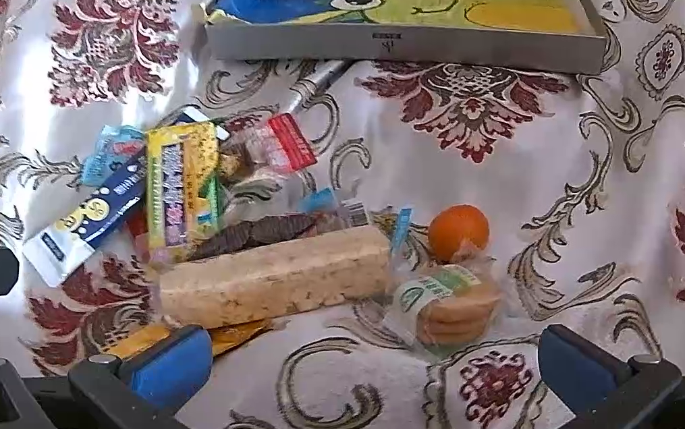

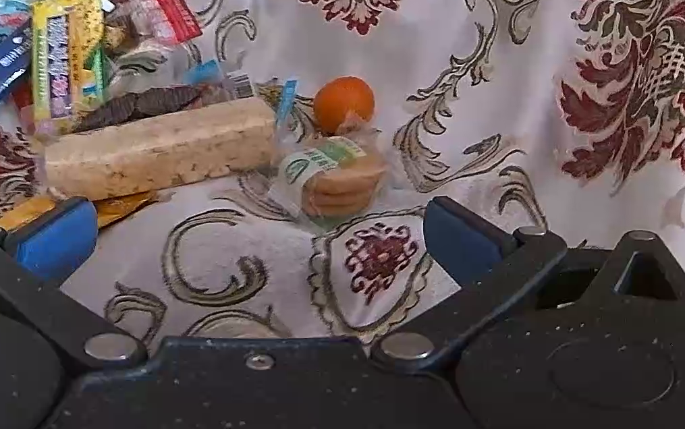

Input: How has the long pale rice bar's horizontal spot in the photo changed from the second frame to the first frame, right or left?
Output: Right.
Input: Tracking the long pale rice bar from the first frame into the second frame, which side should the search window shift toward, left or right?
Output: Left.
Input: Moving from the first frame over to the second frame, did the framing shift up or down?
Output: Down.
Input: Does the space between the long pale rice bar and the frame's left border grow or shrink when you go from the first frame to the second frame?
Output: Shrink.
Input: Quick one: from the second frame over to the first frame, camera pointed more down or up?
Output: Up.
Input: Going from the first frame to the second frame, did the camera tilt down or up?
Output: Down.
